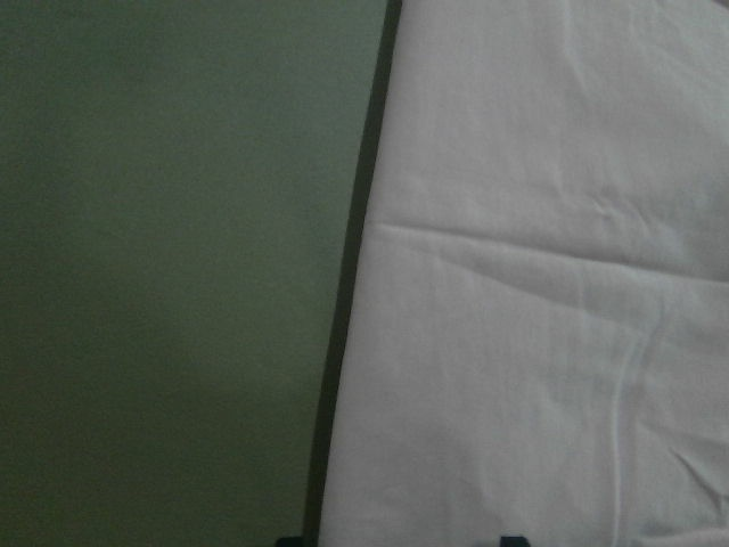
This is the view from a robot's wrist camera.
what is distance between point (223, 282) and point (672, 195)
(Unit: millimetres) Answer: 159
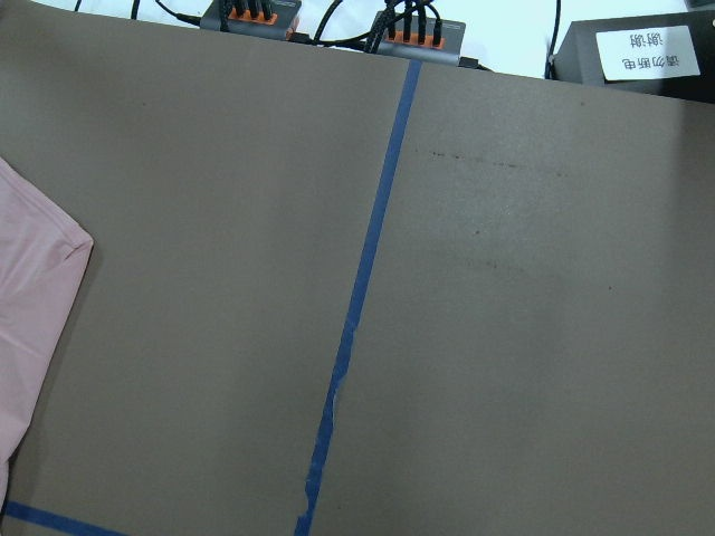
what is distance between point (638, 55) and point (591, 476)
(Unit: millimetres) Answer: 345
